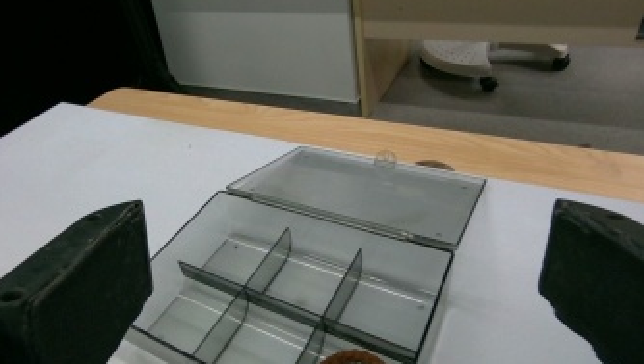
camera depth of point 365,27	141 centimetres.
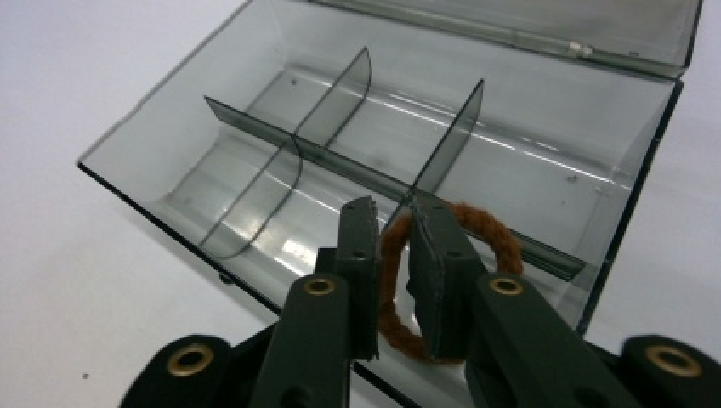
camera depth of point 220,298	16 centimetres.
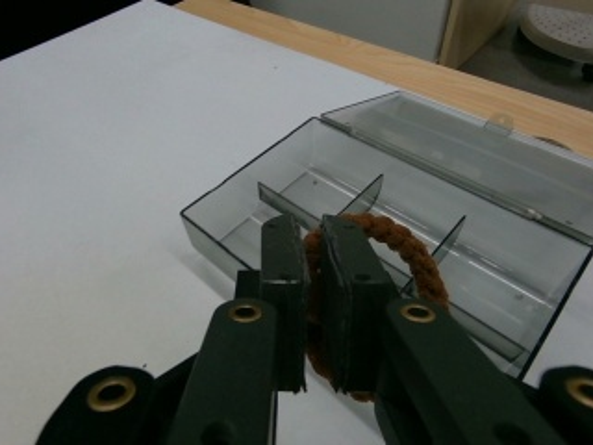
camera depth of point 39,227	29 centimetres.
